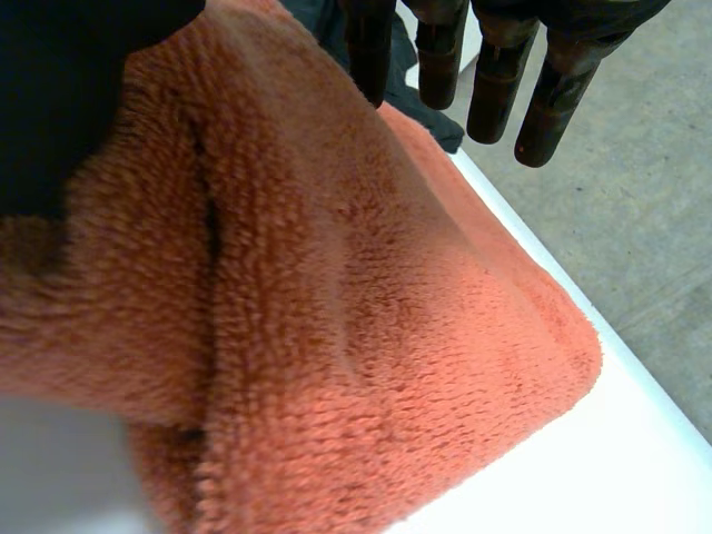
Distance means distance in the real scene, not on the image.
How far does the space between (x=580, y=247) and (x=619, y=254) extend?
57 millimetres

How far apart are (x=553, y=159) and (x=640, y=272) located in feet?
0.77

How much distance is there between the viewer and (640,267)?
2.092 feet

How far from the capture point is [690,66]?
63.9 cm

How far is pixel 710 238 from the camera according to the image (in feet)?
1.93

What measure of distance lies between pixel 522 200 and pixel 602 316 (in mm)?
237

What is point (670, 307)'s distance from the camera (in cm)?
60.6

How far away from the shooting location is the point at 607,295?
660 millimetres

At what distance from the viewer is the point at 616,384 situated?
15.55 inches

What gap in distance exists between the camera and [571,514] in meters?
0.18

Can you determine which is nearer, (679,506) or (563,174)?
(679,506)

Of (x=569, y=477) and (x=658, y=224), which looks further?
(x=658, y=224)

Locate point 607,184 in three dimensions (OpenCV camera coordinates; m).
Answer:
(0.404, -0.125, 0.687)

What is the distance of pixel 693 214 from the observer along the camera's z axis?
0.61 meters

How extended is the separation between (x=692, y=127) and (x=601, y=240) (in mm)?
198

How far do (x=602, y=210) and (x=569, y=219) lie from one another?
0.165 ft

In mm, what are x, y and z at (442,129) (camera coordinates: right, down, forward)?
(110, -164, 535)

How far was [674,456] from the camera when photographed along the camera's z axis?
36.2cm

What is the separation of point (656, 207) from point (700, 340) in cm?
19.5

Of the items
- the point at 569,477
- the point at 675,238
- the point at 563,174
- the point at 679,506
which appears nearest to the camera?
the point at 569,477

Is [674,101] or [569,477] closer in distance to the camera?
[569,477]

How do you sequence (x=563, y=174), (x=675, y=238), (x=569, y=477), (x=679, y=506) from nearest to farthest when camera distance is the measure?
(x=569, y=477), (x=679, y=506), (x=675, y=238), (x=563, y=174)

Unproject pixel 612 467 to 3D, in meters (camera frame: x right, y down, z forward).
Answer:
(0.148, 0.116, 0.247)
